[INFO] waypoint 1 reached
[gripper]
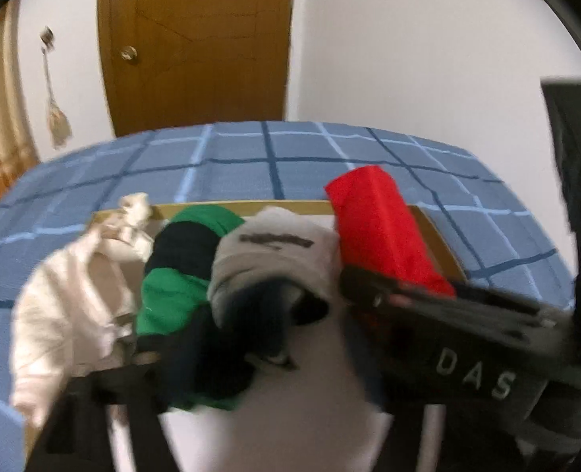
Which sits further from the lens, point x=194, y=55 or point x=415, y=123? point x=194, y=55
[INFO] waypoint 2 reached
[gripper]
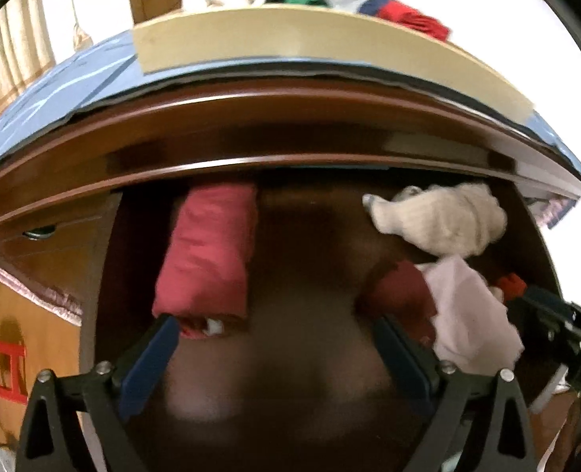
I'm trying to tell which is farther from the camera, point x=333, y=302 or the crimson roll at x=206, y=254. point x=333, y=302
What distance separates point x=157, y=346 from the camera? around 7.3 cm
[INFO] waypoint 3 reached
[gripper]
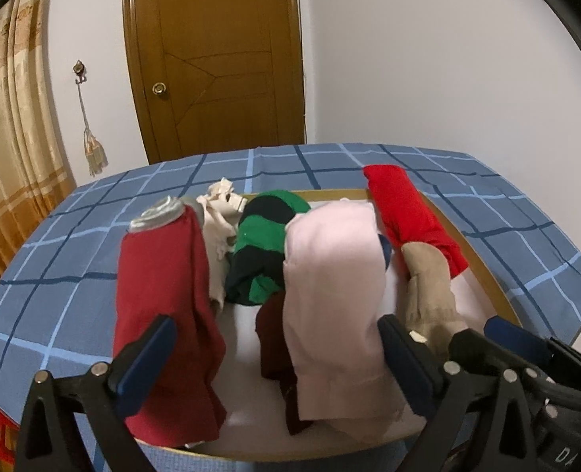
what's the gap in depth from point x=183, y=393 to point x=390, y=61 around 52.6 cm
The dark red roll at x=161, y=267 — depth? around 10.6 cm
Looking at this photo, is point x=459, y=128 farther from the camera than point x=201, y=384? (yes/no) yes
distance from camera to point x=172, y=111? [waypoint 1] around 83.4 cm
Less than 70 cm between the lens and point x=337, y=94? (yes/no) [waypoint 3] no
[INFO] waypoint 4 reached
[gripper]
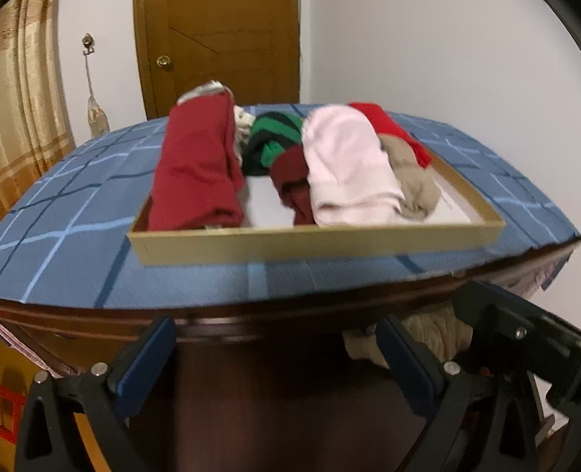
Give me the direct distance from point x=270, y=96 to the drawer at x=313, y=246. around 118.4 cm
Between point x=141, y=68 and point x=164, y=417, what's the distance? around 121.0 cm
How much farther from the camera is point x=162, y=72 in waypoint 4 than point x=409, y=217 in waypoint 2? 60.9 cm
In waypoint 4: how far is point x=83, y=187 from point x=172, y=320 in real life around 26.8 cm
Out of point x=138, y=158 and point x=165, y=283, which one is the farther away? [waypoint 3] point x=138, y=158
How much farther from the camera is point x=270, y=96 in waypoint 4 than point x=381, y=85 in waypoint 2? 98.4 cm
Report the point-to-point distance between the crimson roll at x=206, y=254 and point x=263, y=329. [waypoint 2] around 6.6 cm
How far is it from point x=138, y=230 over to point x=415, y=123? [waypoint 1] around 68.4 cm
